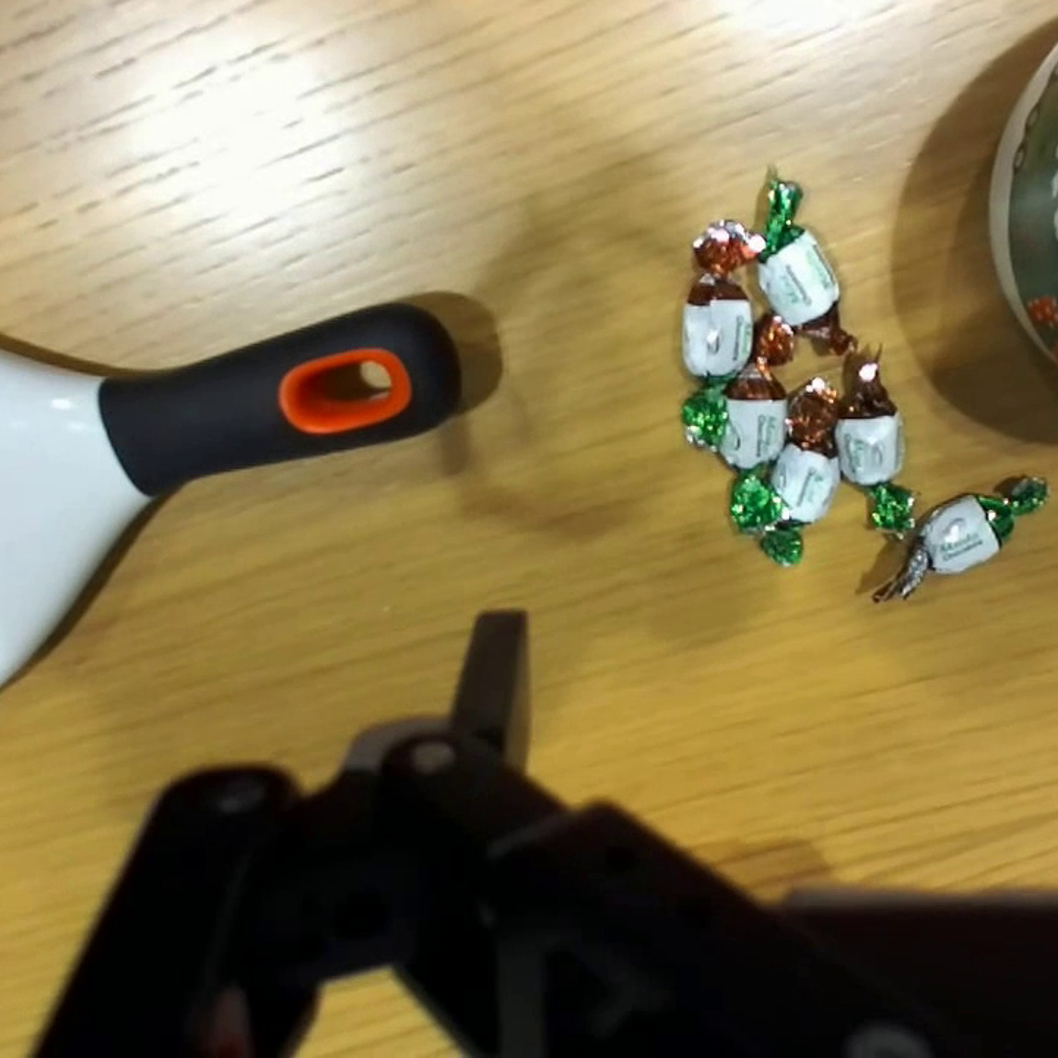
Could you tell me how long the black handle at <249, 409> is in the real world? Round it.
It's about 10cm long.
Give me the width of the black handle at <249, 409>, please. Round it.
The black handle at <249, 409>: about 3cm.
